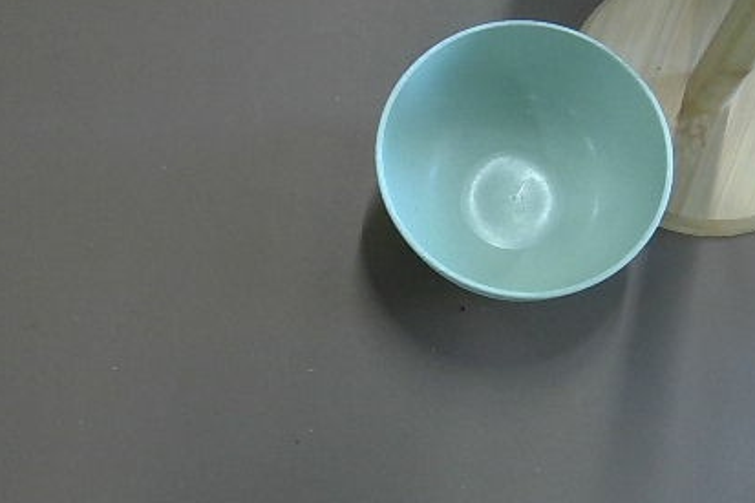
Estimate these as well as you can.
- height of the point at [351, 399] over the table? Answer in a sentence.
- Its height is 0 millimetres.
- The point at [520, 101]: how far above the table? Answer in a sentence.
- It's 24 millimetres up.
